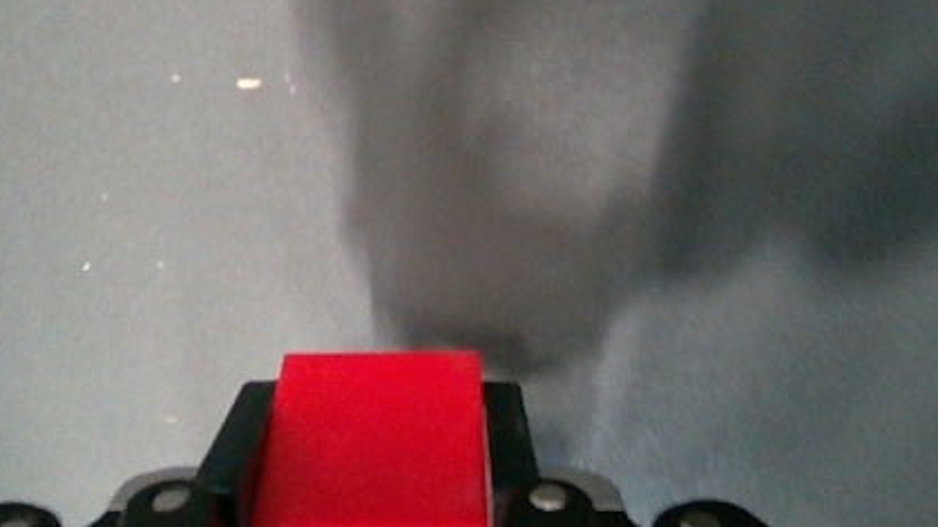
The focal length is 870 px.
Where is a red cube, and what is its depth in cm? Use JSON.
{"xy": [376, 496], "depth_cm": 12.5}
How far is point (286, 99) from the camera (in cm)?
15.0
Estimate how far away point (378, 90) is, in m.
0.14
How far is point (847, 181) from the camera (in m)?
0.13
